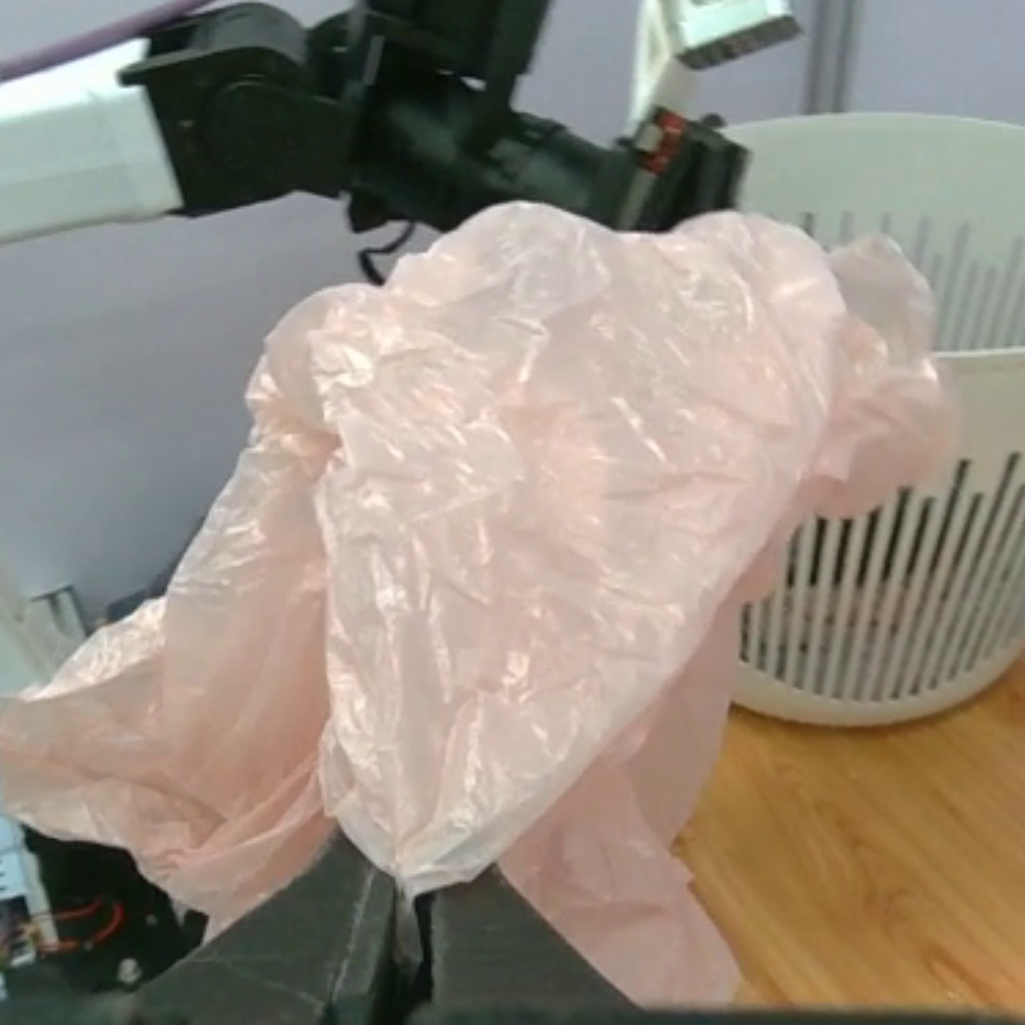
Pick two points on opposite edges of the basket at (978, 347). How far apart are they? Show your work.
Real span ≈ 37.6 cm
Endpoints: (975, 122), (984, 685)
Span in the image = sqrt((984 - 975)^2 + (685 - 122)^2) = 563 px
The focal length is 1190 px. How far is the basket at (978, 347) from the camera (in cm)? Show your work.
Distance = focal length * real span / span in the image = 1190 * 37.6 / 563 = 79.5 cm
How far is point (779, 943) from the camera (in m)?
0.68
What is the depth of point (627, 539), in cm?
12.2
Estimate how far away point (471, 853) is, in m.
0.11
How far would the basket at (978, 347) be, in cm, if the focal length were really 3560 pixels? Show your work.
Distance = focal length * real span / span in the image = 3560 * 37.6 / 563 = 237.8 cm
